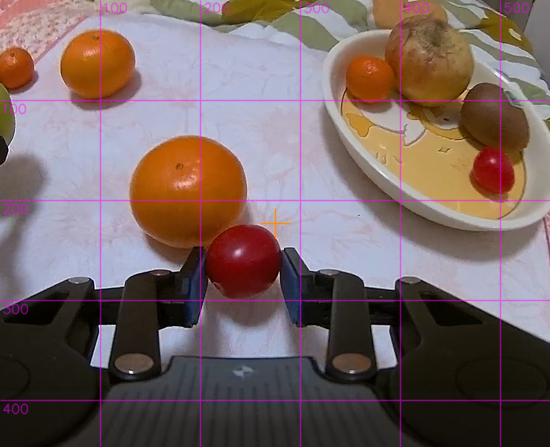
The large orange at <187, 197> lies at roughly 16.6 cm from the camera.
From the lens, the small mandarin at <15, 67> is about 23.1 cm away.
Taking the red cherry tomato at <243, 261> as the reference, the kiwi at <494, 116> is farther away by 10.1 cm.
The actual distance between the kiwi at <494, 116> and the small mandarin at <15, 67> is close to 38.5 cm.
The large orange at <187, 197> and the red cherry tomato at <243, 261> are 4.9 cm apart.
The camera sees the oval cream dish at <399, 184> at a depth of 19.3 cm.
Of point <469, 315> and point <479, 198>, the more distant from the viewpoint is point <479, 198>.
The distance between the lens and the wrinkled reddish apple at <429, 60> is 23.1 cm.
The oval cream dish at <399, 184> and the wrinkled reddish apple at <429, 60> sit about 10.9 cm from each other.
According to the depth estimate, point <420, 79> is 24.1 cm from the camera.
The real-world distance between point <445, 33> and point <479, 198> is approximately 12.7 cm.
